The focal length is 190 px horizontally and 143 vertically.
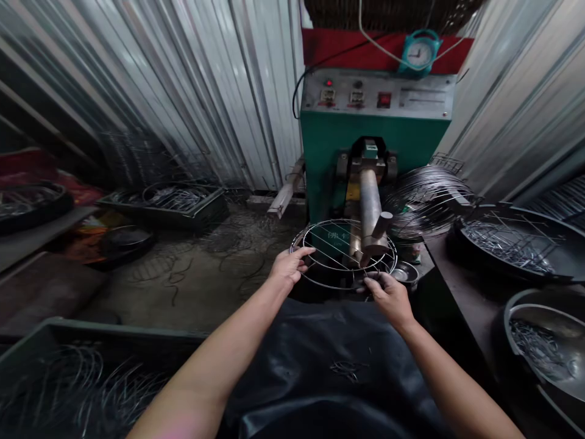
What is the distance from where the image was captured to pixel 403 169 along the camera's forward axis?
49.9 centimetres

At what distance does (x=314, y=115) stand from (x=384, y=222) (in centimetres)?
40.1

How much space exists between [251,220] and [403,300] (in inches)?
53.97

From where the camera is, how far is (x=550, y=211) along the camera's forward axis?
2.545ft

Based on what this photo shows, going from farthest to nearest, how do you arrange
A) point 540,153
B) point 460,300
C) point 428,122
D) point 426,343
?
1. point 540,153
2. point 460,300
3. point 428,122
4. point 426,343

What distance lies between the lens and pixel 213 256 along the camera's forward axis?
4.555 ft

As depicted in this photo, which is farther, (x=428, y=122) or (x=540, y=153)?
(x=540, y=153)

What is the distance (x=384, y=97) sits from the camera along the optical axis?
41.0 cm

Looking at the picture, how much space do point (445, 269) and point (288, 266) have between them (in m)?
0.568

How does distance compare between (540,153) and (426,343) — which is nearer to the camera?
(426,343)

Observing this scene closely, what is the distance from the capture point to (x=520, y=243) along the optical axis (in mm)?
549

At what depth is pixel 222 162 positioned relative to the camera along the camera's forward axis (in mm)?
1438

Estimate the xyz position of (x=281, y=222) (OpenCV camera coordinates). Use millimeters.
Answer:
(-65, 28, 1382)

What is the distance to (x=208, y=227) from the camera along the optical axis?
1.472 meters

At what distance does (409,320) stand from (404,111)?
56.9 centimetres

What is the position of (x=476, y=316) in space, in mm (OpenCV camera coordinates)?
(497, 356, 425)

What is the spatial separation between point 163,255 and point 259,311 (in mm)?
1379

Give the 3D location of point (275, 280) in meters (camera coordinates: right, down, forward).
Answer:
(-0.029, 0.145, 0.358)

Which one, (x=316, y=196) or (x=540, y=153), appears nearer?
(x=316, y=196)

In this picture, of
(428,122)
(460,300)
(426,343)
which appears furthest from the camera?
(460,300)

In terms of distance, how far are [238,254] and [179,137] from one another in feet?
3.249

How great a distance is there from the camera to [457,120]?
0.854 meters

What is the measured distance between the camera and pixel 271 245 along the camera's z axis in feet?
4.262
